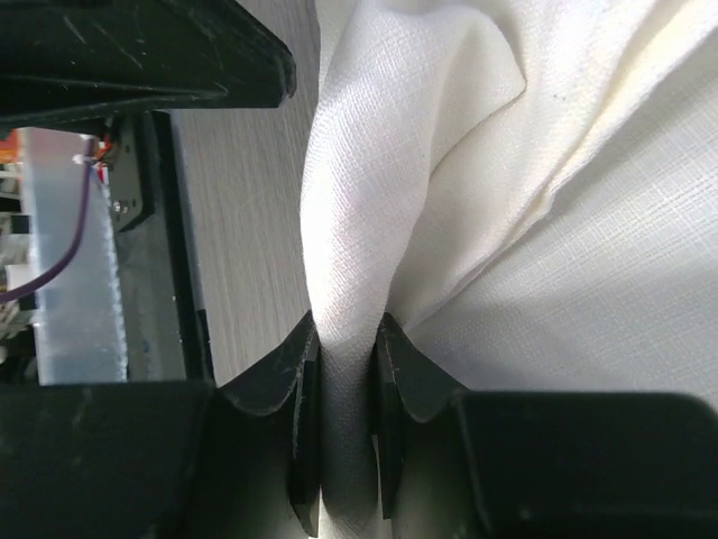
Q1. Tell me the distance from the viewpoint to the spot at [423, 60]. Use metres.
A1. 0.100

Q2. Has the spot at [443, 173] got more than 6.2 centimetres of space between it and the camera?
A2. yes

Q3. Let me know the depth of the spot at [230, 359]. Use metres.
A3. 0.239

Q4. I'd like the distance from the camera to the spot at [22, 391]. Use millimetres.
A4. 34

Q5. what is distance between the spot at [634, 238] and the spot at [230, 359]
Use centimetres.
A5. 20.2

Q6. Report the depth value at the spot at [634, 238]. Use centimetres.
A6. 9.8

